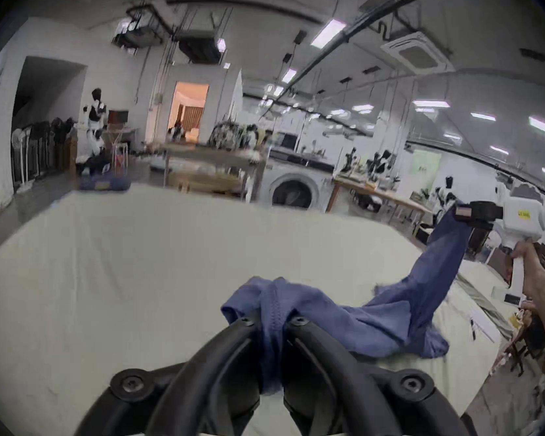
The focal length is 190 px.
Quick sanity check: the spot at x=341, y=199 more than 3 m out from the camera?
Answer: Yes
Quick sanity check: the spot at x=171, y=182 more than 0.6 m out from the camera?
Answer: Yes
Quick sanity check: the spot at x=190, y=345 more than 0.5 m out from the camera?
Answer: No
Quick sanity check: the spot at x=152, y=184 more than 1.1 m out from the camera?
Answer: Yes
